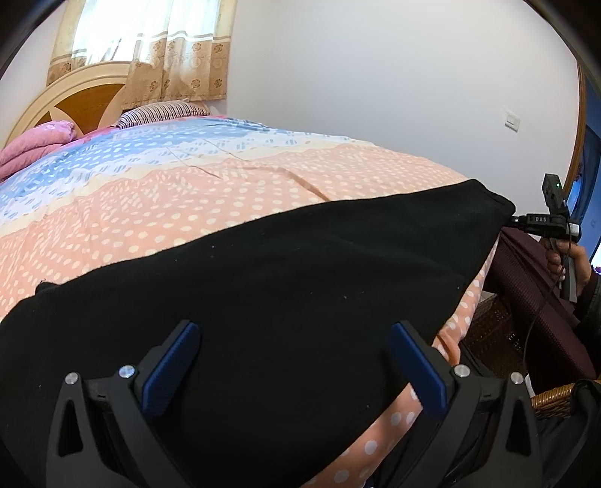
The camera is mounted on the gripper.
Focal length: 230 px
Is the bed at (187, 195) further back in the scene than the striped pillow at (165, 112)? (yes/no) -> no
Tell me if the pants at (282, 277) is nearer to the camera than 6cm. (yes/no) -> no
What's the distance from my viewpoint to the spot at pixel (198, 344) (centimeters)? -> Roughly 10.0cm from the viewpoint.
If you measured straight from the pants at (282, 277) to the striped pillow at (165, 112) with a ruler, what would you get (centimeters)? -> Looks like 152.1cm.
